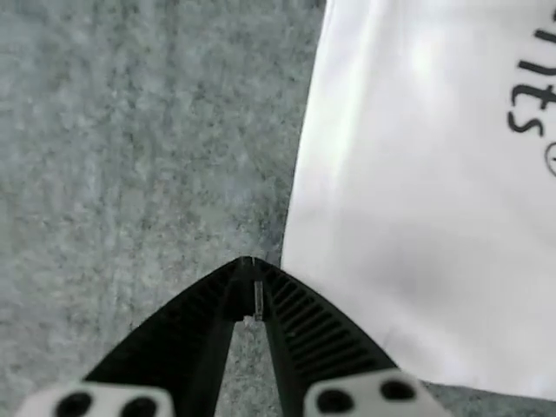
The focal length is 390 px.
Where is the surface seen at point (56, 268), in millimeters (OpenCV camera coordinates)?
(-75, 23, 142)

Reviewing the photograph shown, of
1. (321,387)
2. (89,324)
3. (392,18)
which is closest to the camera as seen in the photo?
(321,387)

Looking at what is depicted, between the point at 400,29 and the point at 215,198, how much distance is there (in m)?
0.076

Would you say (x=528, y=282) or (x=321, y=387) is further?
(x=528, y=282)

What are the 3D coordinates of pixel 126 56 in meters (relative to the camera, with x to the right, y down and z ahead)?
(-0.043, -0.045, 0.120)

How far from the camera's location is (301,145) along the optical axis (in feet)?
0.413

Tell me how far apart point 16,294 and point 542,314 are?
185 millimetres

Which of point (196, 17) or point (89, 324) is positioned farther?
point (89, 324)

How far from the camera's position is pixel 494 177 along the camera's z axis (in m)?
0.123

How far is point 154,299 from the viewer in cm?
14.3

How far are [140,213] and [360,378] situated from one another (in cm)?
8.9

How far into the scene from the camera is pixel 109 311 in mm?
146

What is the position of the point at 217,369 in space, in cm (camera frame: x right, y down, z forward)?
(-1.3, 4.2, 10.1)

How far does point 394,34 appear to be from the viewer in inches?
4.53

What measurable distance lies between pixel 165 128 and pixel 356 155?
0.201 ft

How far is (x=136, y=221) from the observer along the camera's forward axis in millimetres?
135

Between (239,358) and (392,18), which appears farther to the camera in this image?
(239,358)

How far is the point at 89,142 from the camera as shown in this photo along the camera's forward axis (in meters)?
0.128

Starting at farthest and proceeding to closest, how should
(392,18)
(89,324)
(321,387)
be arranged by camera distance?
(89,324) → (392,18) → (321,387)

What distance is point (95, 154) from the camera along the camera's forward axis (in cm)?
12.9

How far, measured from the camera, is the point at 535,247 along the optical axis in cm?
12.8

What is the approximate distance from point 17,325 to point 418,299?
0.481 ft

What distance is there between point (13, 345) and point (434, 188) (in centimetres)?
16.4
